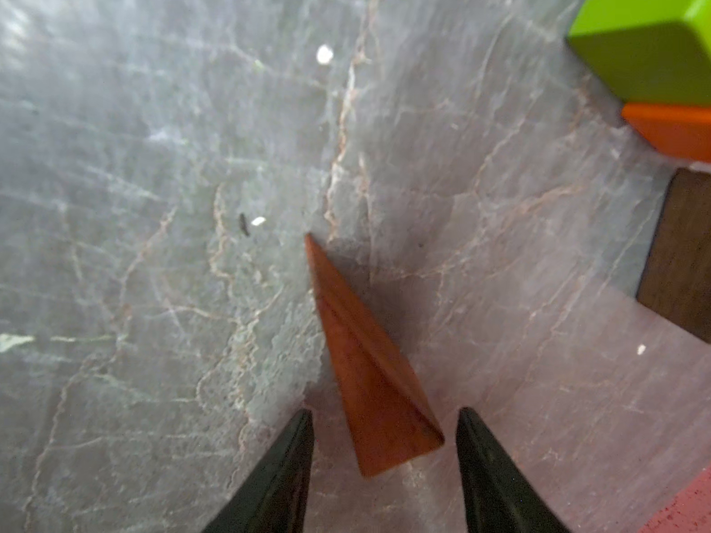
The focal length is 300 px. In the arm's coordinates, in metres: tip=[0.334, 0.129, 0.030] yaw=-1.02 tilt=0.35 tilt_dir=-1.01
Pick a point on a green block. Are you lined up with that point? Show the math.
Green block: at (674, 48)
Going straight down, the gripper lands at: (382, 430)
Offset right in the picture ≈ 0.059 m
Offset up in the picture ≈ 0.095 m
Picture right, in the arm's axes = (cos(yaw), sin(yaw)) = (cos(-1.02), sin(-1.02)) = (0.523, -0.852)
Picture up, in the arm's axes = (-sin(yaw), cos(yaw)) = (0.852, 0.523)
Move = offset right × picture right + offset up × picture up = 0.059 × (0.523, -0.852) + 0.095 × (0.852, 0.523) = (0.112, -0.001) m
New position = tip + move = (0.334, 0.129) + (0.112, -0.001) = (0.446, 0.128) m
Length of the move = √(0.112² + (-0.001)²) = 0.112 m
Lined up (within 0.02 m)? 0.112 ≥ 0.02, so no
